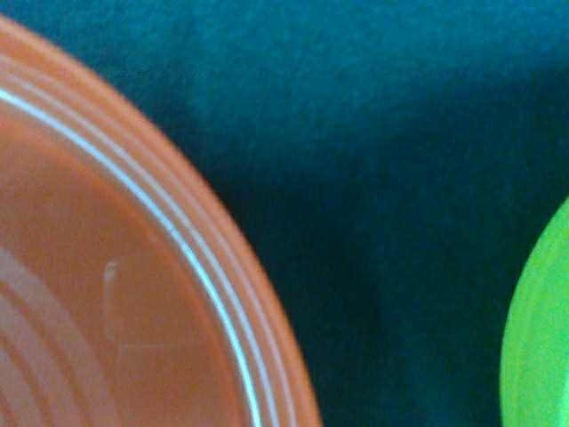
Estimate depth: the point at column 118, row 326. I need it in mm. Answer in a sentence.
The distance between the camera and the point at column 118, row 326 comes out to 102 millimeters.
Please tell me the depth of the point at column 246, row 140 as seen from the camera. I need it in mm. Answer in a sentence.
The scene depth at the point at column 246, row 140 is 104 millimeters.
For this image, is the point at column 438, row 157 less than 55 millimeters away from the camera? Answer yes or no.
no
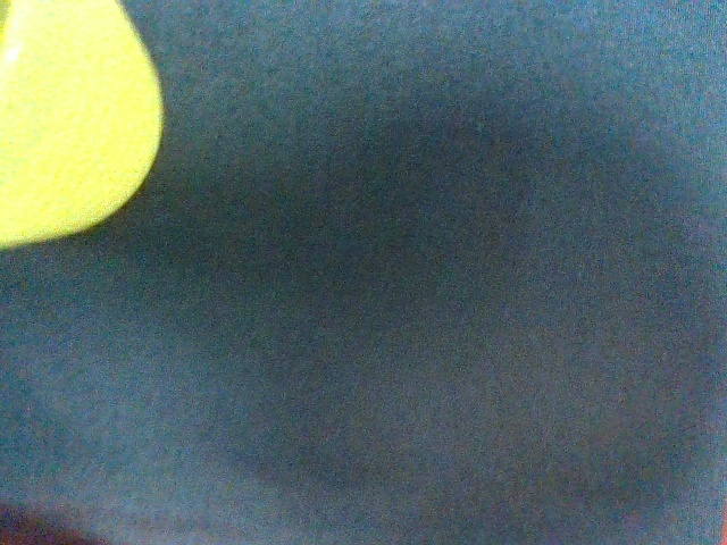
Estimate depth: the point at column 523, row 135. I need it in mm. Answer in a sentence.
The distance between the camera and the point at column 523, row 135 comes out to 163 millimeters.
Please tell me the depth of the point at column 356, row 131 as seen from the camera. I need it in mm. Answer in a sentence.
The scene depth at the point at column 356, row 131 is 164 millimeters.
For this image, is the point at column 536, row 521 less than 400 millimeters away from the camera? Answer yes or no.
yes
